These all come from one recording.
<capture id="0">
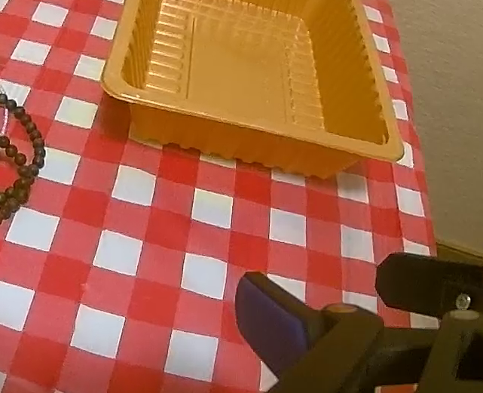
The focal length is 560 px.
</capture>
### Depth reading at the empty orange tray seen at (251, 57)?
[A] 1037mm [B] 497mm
B

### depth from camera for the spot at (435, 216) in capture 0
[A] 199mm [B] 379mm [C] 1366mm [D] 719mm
C

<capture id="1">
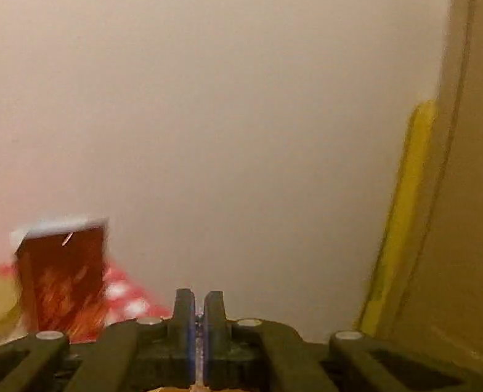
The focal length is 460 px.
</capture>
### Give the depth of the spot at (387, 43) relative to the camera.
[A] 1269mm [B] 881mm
A

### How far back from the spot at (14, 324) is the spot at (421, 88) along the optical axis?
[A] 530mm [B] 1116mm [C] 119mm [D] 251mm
B

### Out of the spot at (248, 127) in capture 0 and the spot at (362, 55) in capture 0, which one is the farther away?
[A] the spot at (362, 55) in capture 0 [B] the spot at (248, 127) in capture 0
A

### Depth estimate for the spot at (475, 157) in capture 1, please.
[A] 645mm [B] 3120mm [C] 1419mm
C

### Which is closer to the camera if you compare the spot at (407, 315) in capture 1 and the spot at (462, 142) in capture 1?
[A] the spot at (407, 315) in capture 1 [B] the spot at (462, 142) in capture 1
B

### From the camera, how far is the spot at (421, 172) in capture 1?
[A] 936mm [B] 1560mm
B

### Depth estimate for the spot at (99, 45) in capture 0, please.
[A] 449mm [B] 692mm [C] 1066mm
A

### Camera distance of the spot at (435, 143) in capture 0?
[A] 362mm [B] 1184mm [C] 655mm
B

